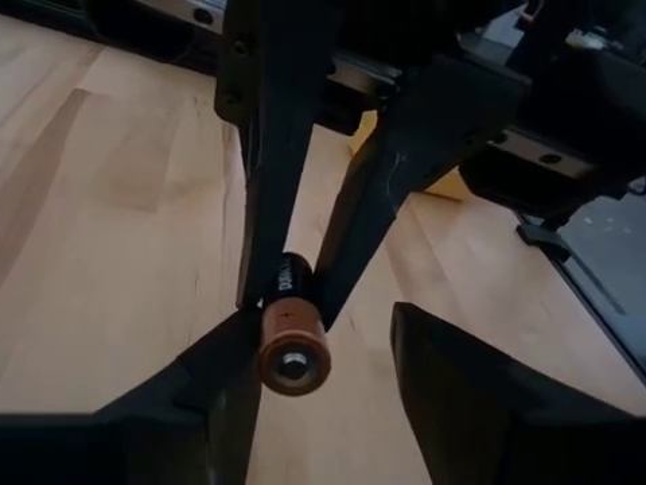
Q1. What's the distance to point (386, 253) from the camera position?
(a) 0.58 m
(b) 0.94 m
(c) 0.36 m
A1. (c)

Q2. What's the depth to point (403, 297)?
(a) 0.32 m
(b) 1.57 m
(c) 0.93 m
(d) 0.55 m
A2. (a)

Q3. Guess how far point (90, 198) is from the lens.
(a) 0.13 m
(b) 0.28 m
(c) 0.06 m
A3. (b)

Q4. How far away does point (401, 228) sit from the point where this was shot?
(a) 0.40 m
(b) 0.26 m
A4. (a)

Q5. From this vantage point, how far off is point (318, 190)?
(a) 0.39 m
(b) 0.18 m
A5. (a)

